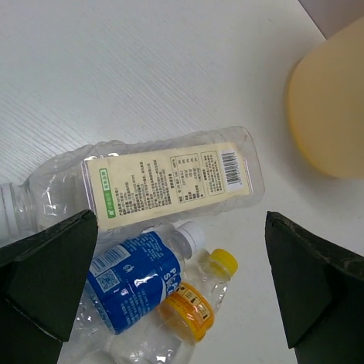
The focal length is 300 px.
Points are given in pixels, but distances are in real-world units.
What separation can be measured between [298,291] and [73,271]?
0.279 feet

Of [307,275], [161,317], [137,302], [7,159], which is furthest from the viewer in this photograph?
[161,317]

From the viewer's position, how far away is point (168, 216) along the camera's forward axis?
241 millimetres

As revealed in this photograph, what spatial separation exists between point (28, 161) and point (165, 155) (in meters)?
0.123

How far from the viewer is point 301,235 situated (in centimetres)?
10.7

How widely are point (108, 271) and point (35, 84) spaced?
0.579 feet

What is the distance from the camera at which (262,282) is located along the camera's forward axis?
38.1 centimetres

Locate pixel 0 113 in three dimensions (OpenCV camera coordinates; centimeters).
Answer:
(-15.3, -5.7, 25.8)

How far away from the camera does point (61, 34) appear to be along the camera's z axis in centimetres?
28.9

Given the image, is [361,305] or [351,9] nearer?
[361,305]

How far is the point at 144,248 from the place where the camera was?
25.4cm

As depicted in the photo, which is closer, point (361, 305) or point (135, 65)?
point (361, 305)

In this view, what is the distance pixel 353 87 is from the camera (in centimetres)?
34.0

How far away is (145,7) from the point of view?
0.336 m

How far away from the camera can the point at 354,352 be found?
0.070 metres

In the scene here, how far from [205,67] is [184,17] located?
63 millimetres

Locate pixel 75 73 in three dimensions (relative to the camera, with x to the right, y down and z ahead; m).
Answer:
(-0.102, -0.103, 0.292)

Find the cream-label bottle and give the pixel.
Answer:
(166,182)
